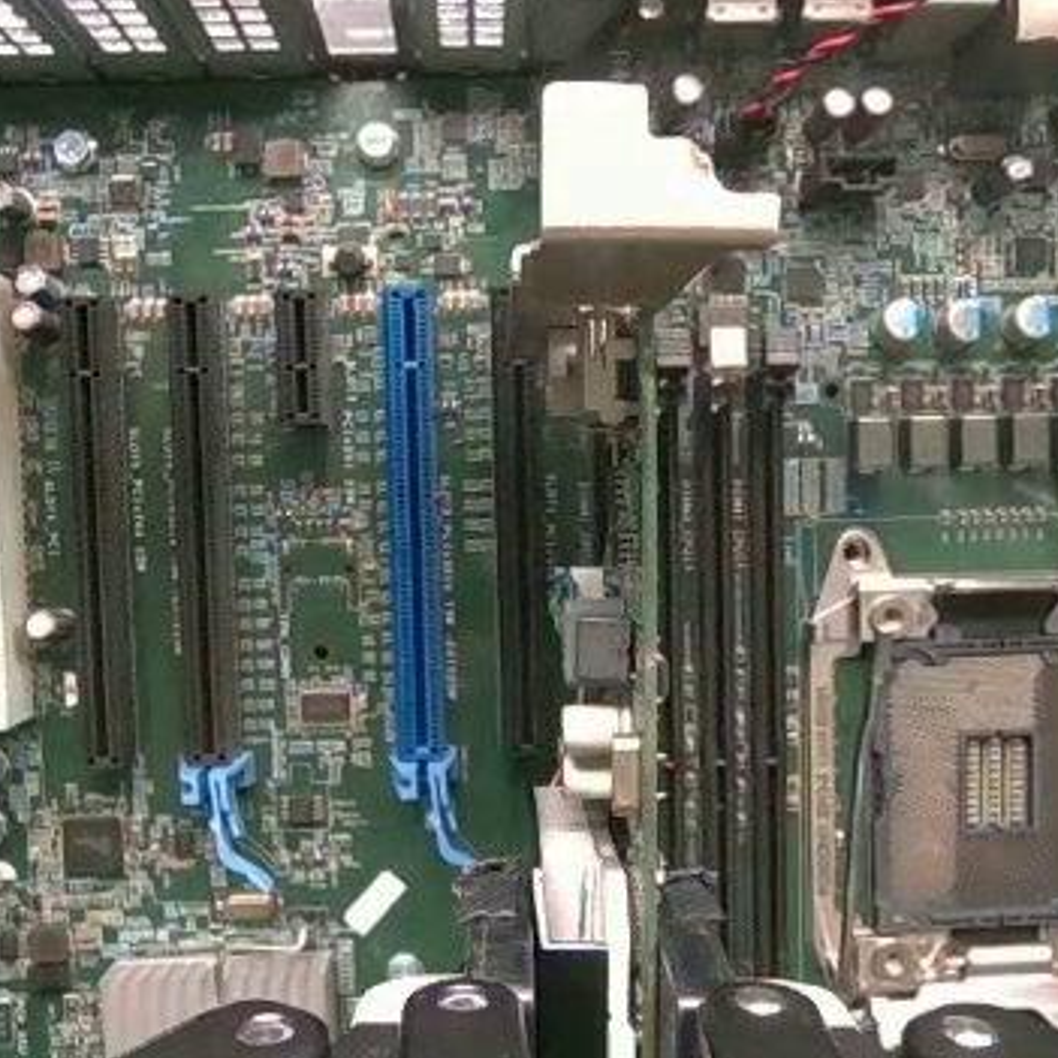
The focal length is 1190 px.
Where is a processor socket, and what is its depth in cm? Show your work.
Position in the image: (1002, 779)
Edge pixels: (988, 578), (993, 973)
Apparent size = √((993 - 988)² + (973 - 578)²) = 395 px
Actual size ≈ 8.0 cm
Depth = focal length × actual size / apparent size = 1190 × 8.0 / 395 = 24.1 cm
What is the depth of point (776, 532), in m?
0.23
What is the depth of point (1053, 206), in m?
0.23
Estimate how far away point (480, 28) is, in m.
0.21
